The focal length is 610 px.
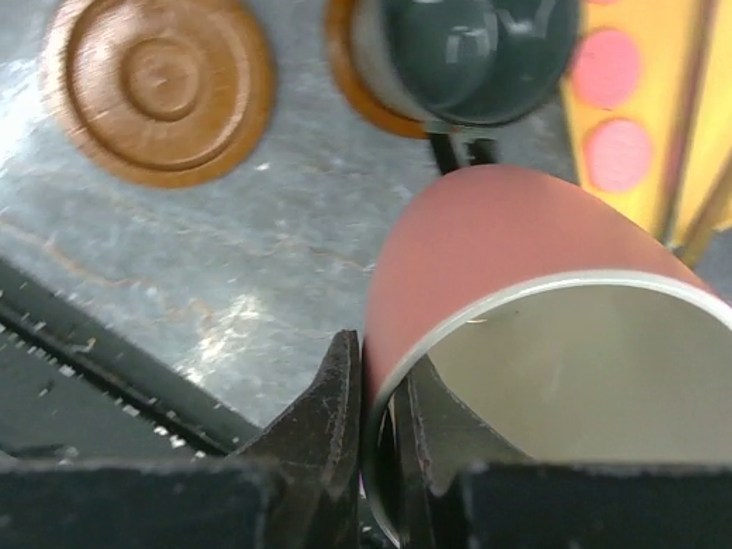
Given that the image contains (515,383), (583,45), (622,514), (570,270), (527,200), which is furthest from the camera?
(583,45)

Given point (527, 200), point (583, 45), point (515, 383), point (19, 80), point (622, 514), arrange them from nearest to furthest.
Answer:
point (622, 514) → point (527, 200) → point (515, 383) → point (19, 80) → point (583, 45)

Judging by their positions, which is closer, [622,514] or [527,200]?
[622,514]

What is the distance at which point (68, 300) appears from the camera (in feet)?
1.104

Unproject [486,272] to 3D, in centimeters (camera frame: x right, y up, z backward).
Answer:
(2.1, 0.0, -10.4)

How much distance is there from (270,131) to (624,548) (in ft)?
1.057

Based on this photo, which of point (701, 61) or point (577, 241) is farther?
point (701, 61)

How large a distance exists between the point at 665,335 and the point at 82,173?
291 millimetres

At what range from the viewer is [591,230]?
115 millimetres

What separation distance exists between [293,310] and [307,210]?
60 mm

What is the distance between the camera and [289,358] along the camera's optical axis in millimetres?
368

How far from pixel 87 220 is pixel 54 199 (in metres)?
0.019

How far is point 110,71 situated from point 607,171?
11.22 inches

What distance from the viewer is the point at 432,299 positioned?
0.108m

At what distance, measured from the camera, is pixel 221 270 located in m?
0.347

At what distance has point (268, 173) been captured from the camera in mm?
338

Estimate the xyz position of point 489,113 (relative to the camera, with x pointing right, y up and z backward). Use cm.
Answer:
(5.4, 7.0, -26.1)

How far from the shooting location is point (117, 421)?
1.166 ft

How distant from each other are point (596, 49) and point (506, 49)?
0.102 m

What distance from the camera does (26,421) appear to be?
1.130 feet

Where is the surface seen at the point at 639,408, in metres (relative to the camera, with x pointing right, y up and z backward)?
(0.067, -0.033, -0.146)

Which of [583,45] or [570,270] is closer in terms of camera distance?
[570,270]

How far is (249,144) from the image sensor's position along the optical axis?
32.6cm
